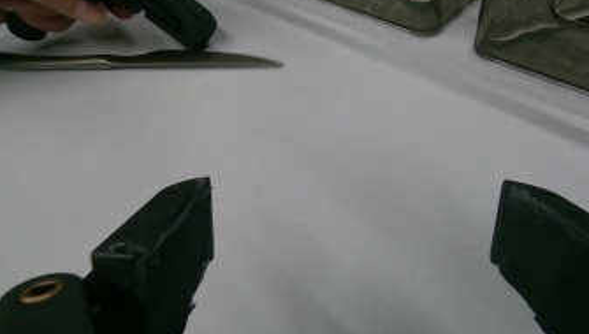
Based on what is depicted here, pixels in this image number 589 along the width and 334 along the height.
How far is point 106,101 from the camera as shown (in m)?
0.245

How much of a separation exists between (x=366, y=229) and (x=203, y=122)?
112 millimetres

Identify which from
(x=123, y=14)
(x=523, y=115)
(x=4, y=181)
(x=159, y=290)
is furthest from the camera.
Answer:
(x=123, y=14)

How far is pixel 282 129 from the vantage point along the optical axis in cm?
19.7

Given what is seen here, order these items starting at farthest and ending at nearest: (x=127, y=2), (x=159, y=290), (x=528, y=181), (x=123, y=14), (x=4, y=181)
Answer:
(x=123, y=14) > (x=127, y=2) > (x=4, y=181) > (x=528, y=181) > (x=159, y=290)

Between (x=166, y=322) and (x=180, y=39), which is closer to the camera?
(x=166, y=322)

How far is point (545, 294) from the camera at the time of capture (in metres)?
0.075

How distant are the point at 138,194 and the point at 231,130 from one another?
5.5 centimetres

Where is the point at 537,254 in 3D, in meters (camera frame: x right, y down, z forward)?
(0.051, 0.018, 0.078)

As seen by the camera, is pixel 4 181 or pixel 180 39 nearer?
pixel 4 181

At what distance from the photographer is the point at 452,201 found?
0.152 m

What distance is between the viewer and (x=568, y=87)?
17.8 cm

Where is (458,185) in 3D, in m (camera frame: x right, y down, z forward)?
(0.068, 0.008, 0.156)

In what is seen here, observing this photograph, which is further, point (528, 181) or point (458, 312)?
point (528, 181)

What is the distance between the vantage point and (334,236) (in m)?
0.152

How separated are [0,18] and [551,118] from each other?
34.0cm

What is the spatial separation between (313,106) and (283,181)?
5.1cm

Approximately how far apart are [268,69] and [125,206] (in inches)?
4.40

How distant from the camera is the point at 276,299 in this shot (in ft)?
0.462

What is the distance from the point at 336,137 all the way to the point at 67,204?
5.38 inches

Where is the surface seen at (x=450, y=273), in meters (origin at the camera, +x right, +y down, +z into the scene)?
(0.056, 0.038, 0.133)

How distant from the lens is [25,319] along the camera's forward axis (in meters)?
0.056

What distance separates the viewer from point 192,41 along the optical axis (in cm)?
25.3
